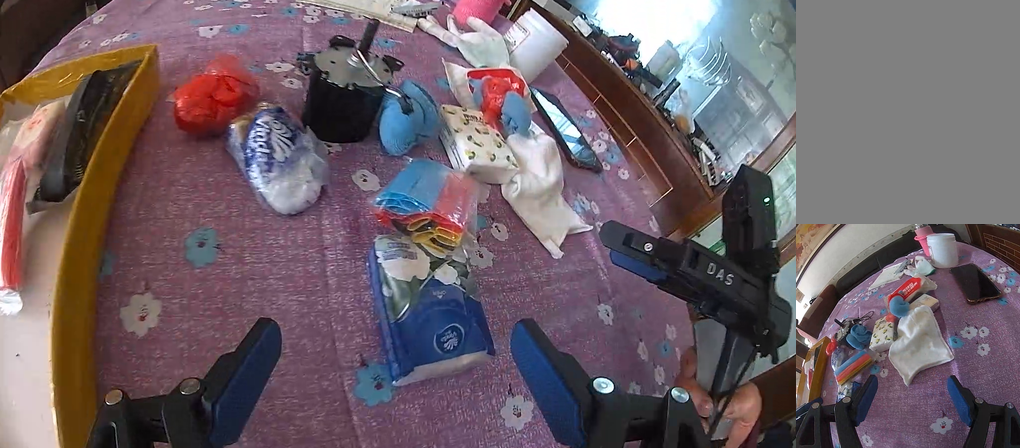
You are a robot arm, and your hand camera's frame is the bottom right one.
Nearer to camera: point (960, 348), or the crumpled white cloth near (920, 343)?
It's point (960, 348).
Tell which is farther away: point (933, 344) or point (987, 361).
My answer is point (933, 344).
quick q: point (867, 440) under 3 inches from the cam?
No.
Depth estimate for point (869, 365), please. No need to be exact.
8 inches or so.
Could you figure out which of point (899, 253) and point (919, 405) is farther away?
I'd go with point (899, 253).
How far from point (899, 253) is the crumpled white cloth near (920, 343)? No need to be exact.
Estimated: 57 inches.
